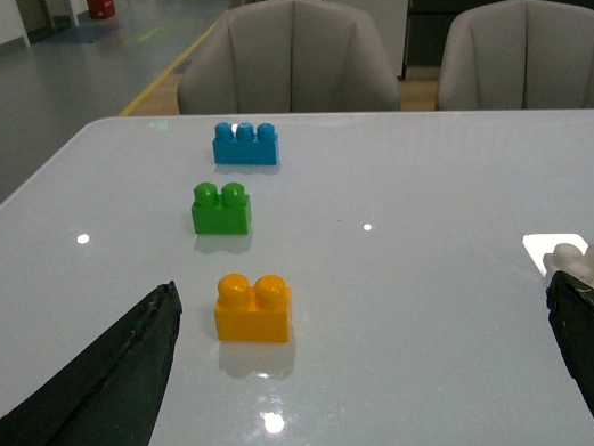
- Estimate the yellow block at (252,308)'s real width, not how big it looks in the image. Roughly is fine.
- 0.06 m
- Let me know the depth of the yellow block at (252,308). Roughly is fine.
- 0.39 m
